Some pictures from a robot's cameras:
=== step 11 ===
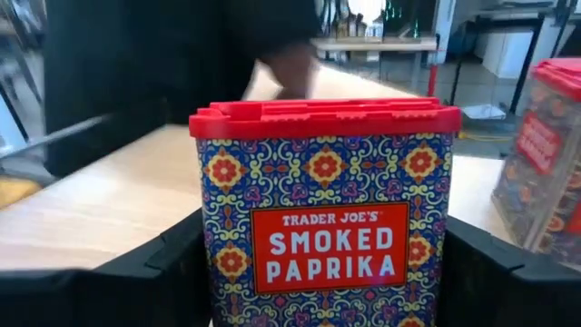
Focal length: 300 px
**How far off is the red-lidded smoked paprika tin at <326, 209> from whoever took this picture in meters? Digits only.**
0.062

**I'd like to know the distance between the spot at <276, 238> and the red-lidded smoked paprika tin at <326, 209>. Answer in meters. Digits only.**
0.012

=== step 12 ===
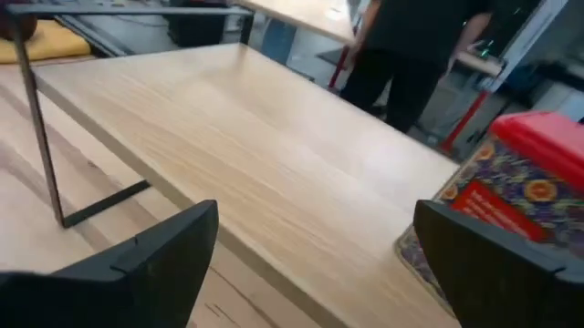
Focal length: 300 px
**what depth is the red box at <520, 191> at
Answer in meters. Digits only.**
0.105

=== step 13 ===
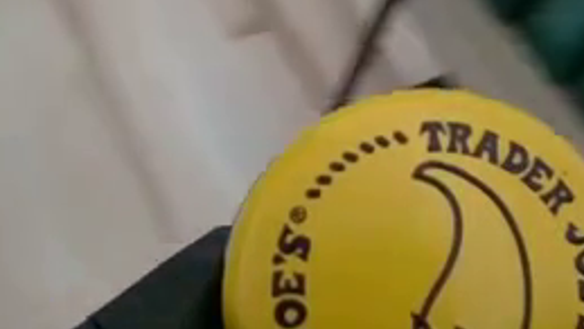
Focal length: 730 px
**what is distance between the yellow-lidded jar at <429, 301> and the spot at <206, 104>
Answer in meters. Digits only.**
0.362

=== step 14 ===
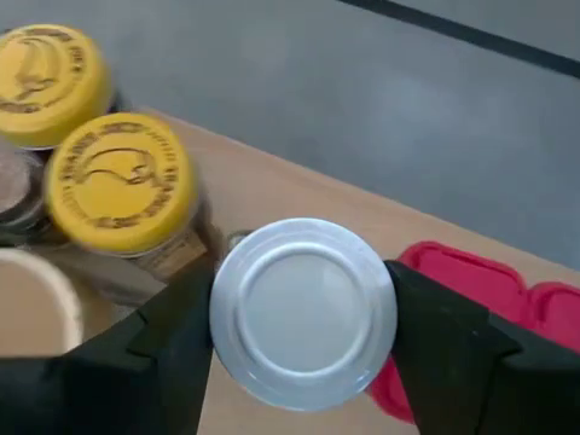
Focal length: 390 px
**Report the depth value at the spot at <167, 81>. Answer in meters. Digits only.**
1.281

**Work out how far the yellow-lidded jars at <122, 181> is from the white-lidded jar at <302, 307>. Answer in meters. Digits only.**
0.074

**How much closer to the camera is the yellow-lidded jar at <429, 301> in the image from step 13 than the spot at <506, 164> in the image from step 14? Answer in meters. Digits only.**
1.164

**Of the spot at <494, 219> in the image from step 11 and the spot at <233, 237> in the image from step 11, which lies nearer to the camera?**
spot at <233, 237> in the image from step 11

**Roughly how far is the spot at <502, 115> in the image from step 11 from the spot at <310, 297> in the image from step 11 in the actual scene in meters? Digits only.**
3.097

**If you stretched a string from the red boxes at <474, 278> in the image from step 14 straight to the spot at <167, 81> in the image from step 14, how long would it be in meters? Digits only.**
1.315

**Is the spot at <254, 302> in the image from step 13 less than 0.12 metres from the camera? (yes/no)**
yes

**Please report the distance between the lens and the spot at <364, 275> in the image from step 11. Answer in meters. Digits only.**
0.066

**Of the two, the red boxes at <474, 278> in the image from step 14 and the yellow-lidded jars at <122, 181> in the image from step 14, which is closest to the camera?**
yellow-lidded jars

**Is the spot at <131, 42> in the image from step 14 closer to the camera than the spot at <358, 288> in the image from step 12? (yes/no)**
no

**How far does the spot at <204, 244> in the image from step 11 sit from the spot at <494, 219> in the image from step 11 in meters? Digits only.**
0.164

